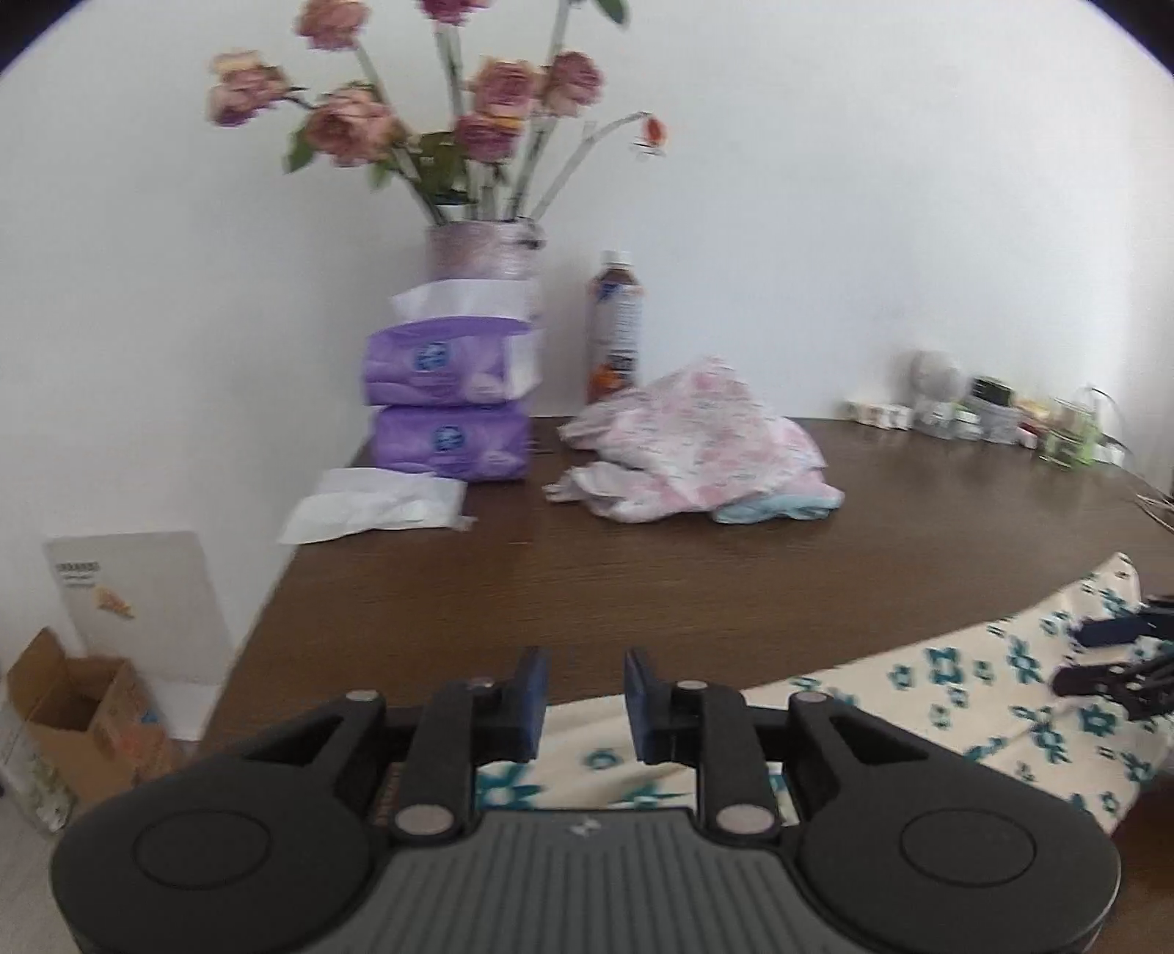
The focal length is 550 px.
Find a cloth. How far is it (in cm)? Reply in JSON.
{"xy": [687, 442], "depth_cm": 41.4}
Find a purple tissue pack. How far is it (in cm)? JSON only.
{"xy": [470, 445], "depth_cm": 39.7}
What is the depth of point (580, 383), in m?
0.685
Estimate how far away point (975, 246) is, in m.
0.604
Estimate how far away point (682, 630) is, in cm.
26.1
